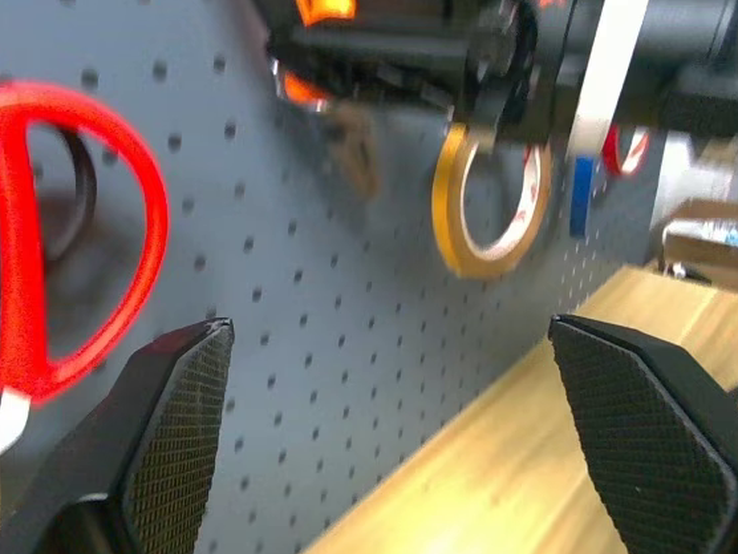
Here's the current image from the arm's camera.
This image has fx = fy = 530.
Q1. Need the camera-distance difference: point 689,241 minus point 104,239. Use inches. Digits only.
A1. 39.9

Q2. whats closer to the camera point 559,61 or point 304,534
A2. point 559,61

Q3. What's the as-the-crow-flies distance from point 304,534 to point 398,472, in inches? Digits only.
A3. 3.3

Q4. Work out how far point 398,472 is from the camera's viewpoint. Use inches. Digits only.
A4. 14.0

Q5. Say the depth of point 207,269. Use inches. Digits only.
A5. 8.0

Q6. Can you tell how far point 340,330 is from the camera, in inches? Digits only.
A6. 10.8

Q7. Next, the distance between point 340,330 and point 207,269. Use inches. Digits only.
A7. 3.6

